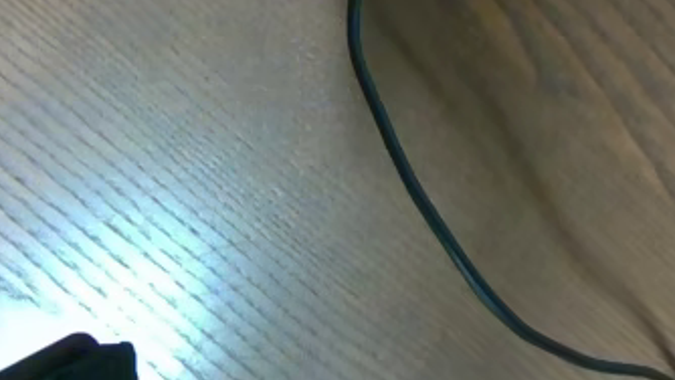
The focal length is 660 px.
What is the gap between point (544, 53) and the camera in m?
0.252

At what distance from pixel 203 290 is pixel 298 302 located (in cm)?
3.6

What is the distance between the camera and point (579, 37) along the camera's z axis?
252 mm

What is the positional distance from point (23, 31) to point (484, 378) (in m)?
0.218

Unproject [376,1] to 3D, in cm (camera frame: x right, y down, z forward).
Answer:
(1.5, -7.2, 24.8)

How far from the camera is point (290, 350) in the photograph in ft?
0.870

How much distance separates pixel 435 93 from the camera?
0.830 ft

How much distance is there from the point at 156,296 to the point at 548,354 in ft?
0.516

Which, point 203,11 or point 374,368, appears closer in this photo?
point 203,11

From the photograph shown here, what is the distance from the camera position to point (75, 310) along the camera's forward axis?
260mm

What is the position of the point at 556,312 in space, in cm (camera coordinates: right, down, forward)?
(9.1, 5.1, 26.7)

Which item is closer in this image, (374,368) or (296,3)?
(296,3)

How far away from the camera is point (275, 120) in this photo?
0.829 ft

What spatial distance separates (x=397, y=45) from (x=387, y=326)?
4.36 inches

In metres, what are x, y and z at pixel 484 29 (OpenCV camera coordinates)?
(0.058, -0.063, 0.250)

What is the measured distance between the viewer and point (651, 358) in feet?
0.890

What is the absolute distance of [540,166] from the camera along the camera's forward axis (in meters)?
0.258

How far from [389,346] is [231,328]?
6.1 cm

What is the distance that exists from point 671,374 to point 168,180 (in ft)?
0.734

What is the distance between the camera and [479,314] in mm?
266
